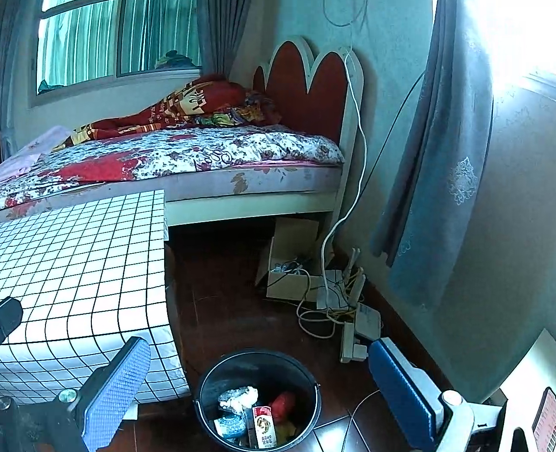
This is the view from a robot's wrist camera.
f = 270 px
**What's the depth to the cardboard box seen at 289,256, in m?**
1.190 meters

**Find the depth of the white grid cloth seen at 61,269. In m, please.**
0.392 meters

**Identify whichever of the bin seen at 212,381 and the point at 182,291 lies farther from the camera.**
The point at 182,291

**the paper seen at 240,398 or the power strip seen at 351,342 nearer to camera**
The paper

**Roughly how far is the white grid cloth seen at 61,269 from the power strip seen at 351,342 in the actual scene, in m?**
0.821 meters

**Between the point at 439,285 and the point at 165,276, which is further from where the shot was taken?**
The point at 439,285

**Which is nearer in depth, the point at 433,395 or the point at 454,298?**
The point at 433,395

